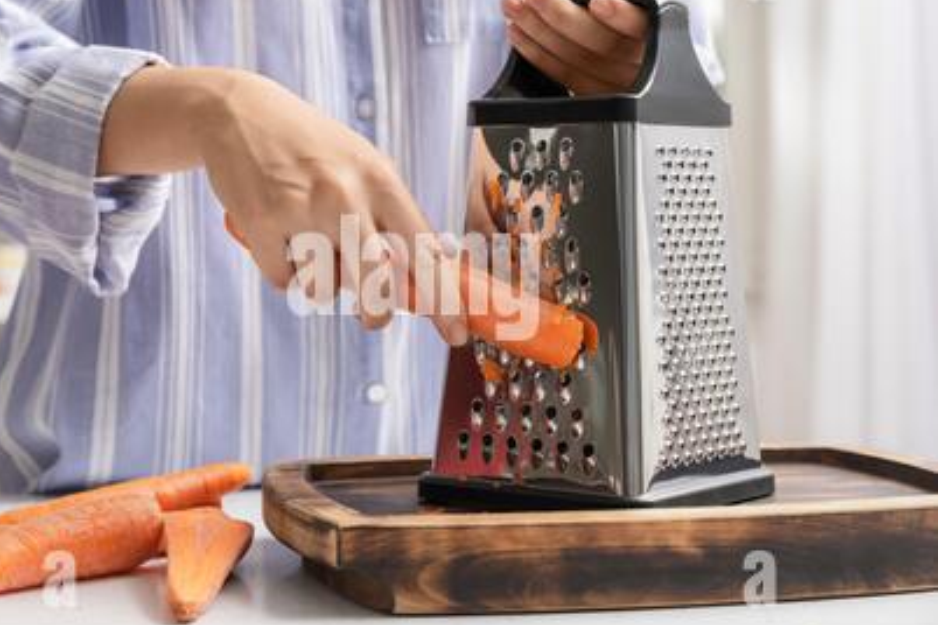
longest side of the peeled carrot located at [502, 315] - 166 mm
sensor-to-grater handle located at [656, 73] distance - 1107 mm
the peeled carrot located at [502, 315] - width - 26 mm
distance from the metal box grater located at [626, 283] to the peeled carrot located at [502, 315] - 56 mm
